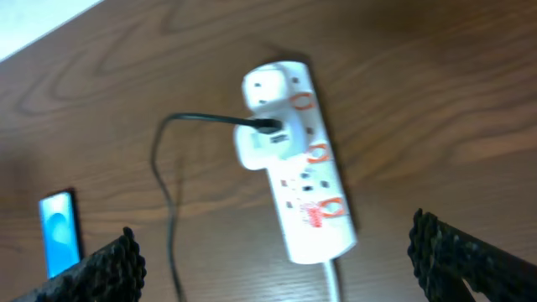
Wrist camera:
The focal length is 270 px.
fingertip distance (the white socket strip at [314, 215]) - 0.179 m
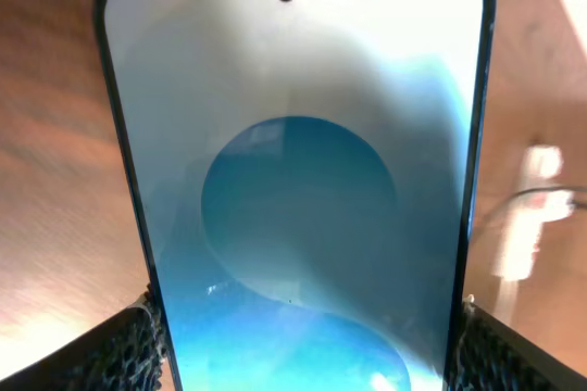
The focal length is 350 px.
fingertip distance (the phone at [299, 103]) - 0.057 m
